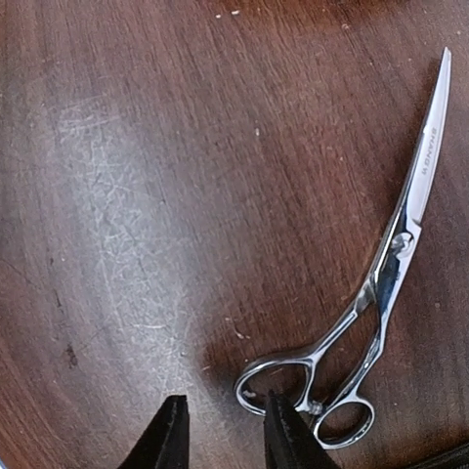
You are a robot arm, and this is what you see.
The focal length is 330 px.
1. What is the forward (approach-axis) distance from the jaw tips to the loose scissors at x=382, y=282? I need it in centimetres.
approx. 2.2 centimetres
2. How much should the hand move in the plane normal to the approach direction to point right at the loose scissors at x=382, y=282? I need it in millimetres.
right by 52 millimetres / up by 32 millimetres
